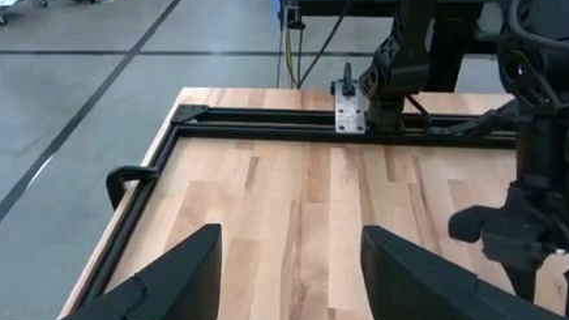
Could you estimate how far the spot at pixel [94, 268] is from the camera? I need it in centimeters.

Close to 51.2 cm.

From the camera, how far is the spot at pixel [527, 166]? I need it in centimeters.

Estimated at 40.7 cm.

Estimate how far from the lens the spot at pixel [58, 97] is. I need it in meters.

Its depth is about 2.546 m.

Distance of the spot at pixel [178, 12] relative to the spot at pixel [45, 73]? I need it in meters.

About 1.306 m, straight-line.

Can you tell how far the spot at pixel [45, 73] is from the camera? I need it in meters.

Estimated at 2.783 m.

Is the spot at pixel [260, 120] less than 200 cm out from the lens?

yes

